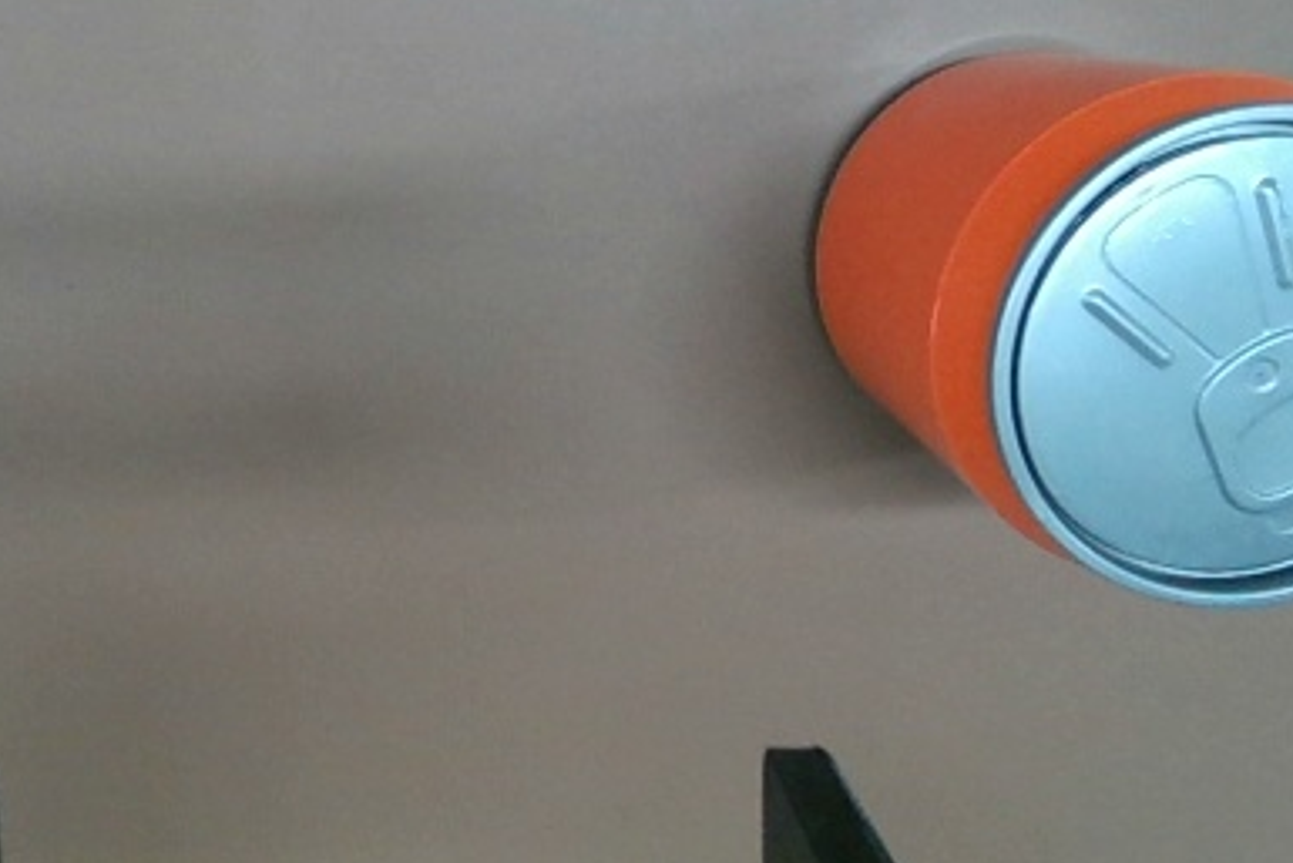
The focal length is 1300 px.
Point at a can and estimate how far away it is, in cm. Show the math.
Pixel: (1193, 317)
Endpoints: (1048, 548), (1273, 79)
Apparent size = sqrt((1273 - 1048)**2 + (548 - 79)**2) = 520 px
Physical size ~ 16.6 cm
Distance from the camera = focal length * physical size / apparent size = 1300 * 16.6 / 520 = 41.5 cm
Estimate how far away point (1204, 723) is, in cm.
65.0
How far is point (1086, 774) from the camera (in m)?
0.659
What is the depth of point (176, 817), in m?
0.678
